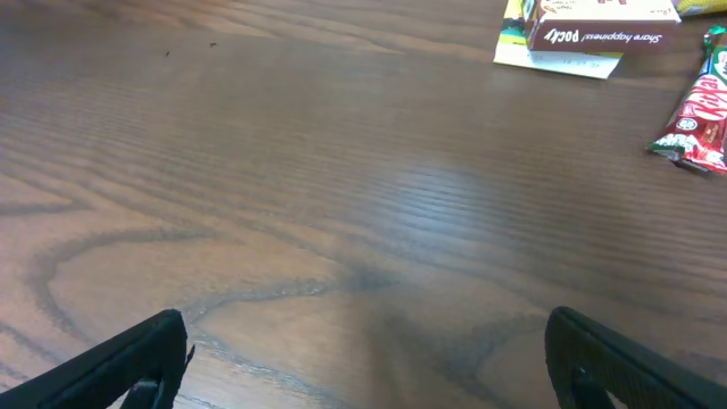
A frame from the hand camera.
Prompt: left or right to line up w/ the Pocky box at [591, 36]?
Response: right

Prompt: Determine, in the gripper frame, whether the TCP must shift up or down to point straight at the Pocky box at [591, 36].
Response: up

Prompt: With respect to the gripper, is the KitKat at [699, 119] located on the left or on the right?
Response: right

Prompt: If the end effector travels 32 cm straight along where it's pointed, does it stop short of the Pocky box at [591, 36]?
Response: nope

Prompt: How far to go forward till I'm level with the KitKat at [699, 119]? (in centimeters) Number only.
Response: 14.3

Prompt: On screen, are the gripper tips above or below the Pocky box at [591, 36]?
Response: below

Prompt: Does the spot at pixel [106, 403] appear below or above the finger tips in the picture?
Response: below

